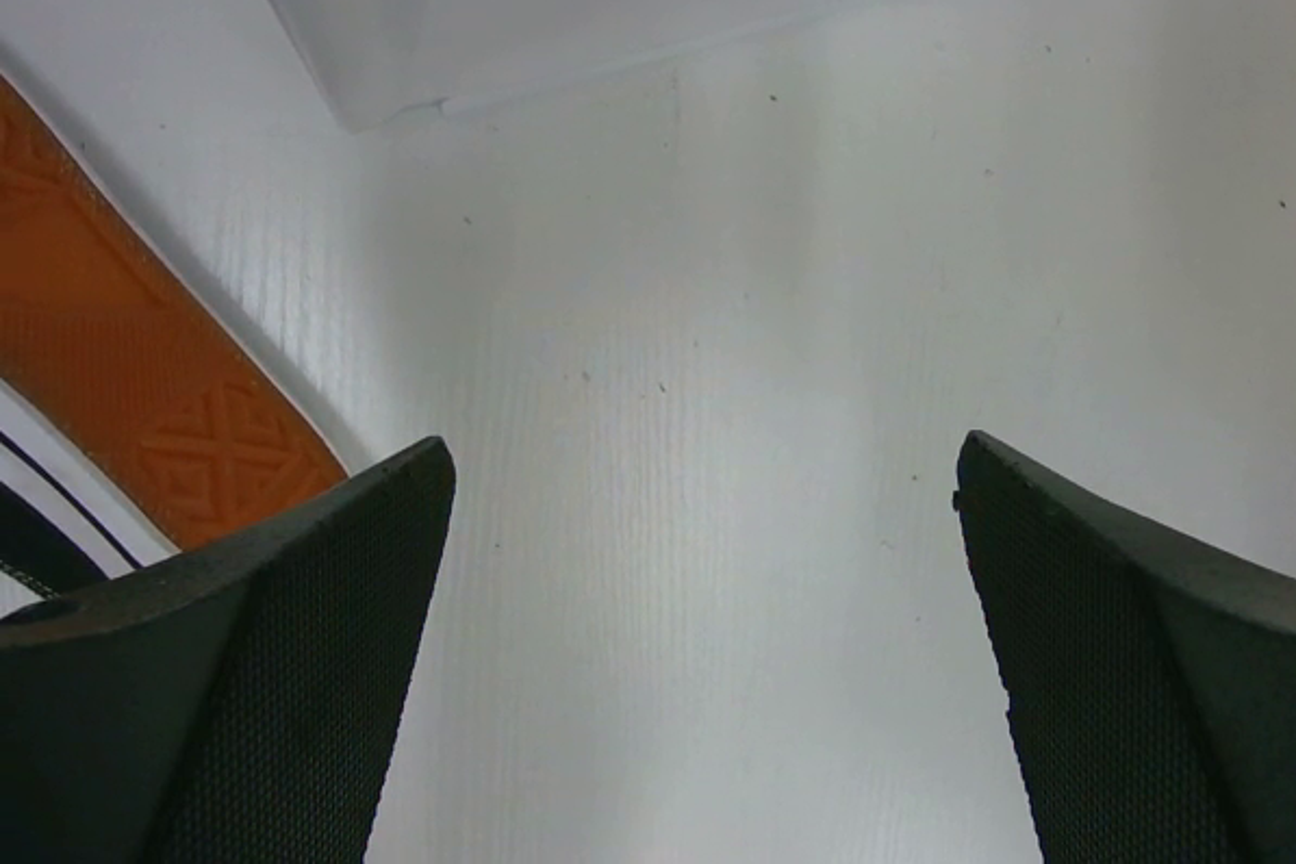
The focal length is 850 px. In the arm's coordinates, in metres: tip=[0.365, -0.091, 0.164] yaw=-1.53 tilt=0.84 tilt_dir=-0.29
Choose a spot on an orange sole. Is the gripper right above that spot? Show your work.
Orange sole: at (109, 344)
Where the gripper would land: (548, 361)
Error right in the picture ~ -0.119 m
Error up in the picture ~ 0.014 m
Picture right, in the arm's axes = (cos(yaw), sin(yaw)) = (cos(-1.53), sin(-1.53)) = (0.041, -0.999)
Picture up, in the arm's axes = (-sin(yaw), cos(yaw)) = (0.999, 0.041)
Move = error right * picture right + error up * picture up = -0.119 * (0.041, -0.999) + 0.014 * (0.999, 0.041) = (0.009, 0.119) m
New position = tip + move = (0.365, -0.091) + (0.009, 0.119) = (0.374, 0.028) m
Distance to move = sqrt(0.009**2 + 0.119**2) = 0.119 m
Lined up (within 0.02 m)? 0.119 >= 0.02, so no
